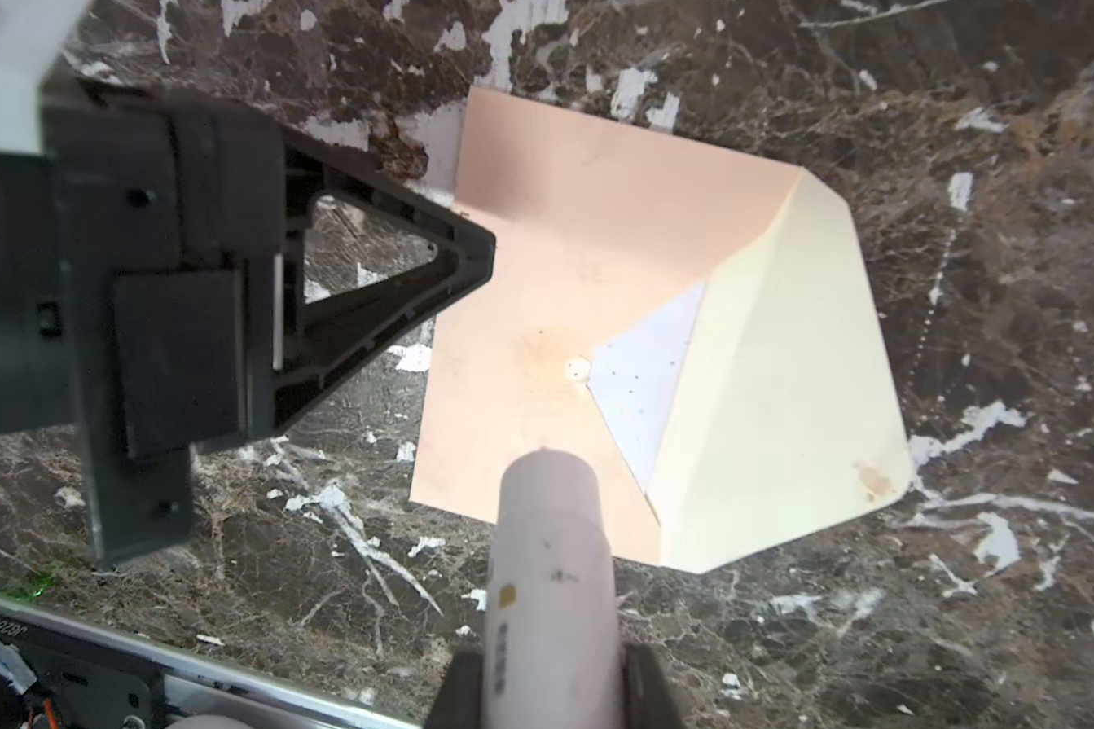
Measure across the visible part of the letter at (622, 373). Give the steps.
Actual size ≈ 3.3 cm
Edges: (591, 365), (676, 388)
Apparent size = √((676 − 591)² + (388 − 365)²) = 88 px
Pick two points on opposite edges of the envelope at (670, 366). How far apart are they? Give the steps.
Actual size ≈ 16.0 cm
Edges: (622, 558), (726, 149)
Apparent size = √((726 − 622)² + (558 − 149)²) = 422 px
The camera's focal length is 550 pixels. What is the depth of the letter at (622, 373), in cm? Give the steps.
Distance = focal length × actual size ÷ apparent size = 550 × 3.3 ÷ 88 = 20.6 cm
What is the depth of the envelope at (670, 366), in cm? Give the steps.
Distance = focal length × actual size ÷ apparent size = 550 × 16.0 ÷ 422 = 20.9 cm
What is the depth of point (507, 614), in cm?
9.1
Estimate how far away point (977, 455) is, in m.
0.201
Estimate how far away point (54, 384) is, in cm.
9.1
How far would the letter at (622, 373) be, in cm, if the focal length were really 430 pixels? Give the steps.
Distance = focal length × actual size ÷ apparent size = 430 × 3.3 ÷ 88 = 16.1 cm
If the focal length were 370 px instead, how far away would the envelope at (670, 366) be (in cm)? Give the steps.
Distance = focal length × actual size ÷ apparent size = 370 × 16.0 ÷ 422 = 14.0 cm
